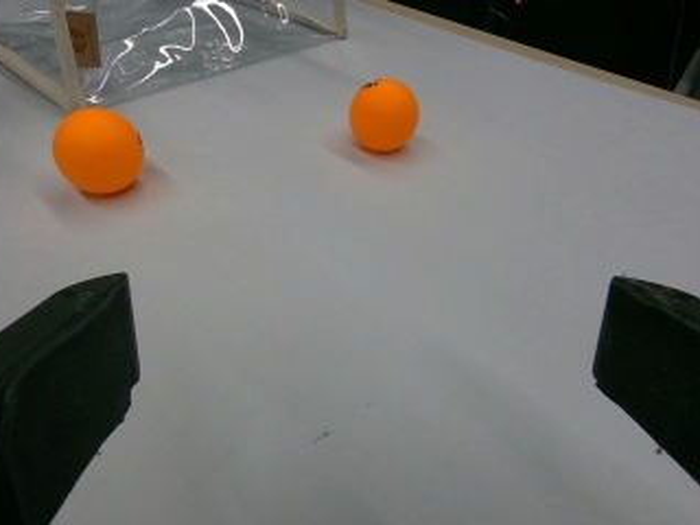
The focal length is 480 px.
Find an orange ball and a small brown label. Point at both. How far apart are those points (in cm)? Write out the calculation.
Orange ball: pixel (99, 152), depth: about 21.2 cm
Small brown label: pixel (79, 27), depth: about 28.2 cm
Gap in the image plane: about 10.2 cm
Depth gap = 28.2 - 21.2 = 7.0 cm
Total distance = sqrt(gap in the image plane^2 + depth gap^2) = sqrt(10.2^2 + 7.0^2) = 12.4 cm
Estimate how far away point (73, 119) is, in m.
0.22
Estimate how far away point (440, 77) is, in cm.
37.0
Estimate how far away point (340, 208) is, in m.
0.24
